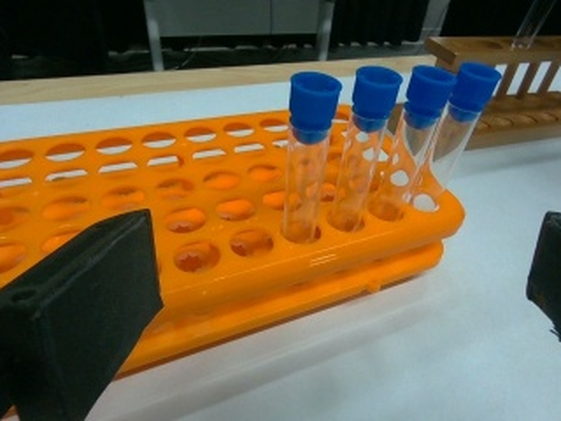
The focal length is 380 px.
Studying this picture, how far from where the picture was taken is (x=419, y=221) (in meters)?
0.18

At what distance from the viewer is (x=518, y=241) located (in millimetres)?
241

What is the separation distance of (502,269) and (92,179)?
23.1cm

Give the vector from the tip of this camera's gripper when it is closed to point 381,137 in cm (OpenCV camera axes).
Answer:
(2.1, -3.5, 2.9)

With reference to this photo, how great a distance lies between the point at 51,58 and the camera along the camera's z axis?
1.63 metres

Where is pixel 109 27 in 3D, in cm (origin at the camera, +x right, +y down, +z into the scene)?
(-83.4, -89.9, 191.8)

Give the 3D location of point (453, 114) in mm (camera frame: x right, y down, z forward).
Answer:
(70, -39, 150)

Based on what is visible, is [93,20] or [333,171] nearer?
[333,171]

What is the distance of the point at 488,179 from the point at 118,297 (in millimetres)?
296

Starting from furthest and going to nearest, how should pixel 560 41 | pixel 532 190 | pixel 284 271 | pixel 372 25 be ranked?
pixel 372 25 > pixel 560 41 > pixel 532 190 > pixel 284 271

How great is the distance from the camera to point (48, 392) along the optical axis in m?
0.06

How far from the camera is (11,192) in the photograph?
181 millimetres

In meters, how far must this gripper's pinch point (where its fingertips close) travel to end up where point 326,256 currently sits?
0.05

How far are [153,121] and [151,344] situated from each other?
220 mm

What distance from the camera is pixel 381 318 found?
19.1 centimetres

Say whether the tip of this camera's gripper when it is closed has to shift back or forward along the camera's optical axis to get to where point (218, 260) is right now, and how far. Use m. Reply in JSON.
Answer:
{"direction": "forward", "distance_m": 0.041}

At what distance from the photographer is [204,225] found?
165mm

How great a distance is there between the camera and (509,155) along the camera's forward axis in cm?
32.4

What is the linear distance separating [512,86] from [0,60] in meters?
1.86

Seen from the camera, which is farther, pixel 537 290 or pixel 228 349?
pixel 228 349

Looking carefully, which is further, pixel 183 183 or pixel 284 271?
pixel 183 183

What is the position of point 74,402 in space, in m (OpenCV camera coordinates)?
(-0.033, 0.031, 0.064)

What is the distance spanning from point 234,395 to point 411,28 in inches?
110.01

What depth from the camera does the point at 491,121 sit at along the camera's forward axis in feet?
1.11

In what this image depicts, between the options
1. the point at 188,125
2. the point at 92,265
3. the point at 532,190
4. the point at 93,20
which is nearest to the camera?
the point at 92,265

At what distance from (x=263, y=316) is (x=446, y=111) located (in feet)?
0.38

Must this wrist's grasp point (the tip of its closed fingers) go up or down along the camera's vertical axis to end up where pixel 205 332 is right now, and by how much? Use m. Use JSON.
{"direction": "down", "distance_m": 0.042}
